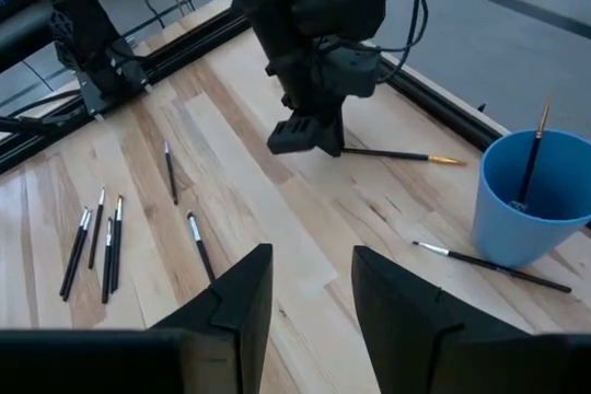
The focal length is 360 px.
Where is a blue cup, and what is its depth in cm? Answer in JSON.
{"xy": [575, 184], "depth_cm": 28.2}
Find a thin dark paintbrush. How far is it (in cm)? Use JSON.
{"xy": [440, 251], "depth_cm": 37.2}
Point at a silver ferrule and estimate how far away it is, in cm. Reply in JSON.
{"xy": [193, 219], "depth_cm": 47.9}
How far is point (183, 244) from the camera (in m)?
0.464
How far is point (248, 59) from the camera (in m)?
0.650
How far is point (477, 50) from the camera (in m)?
1.695
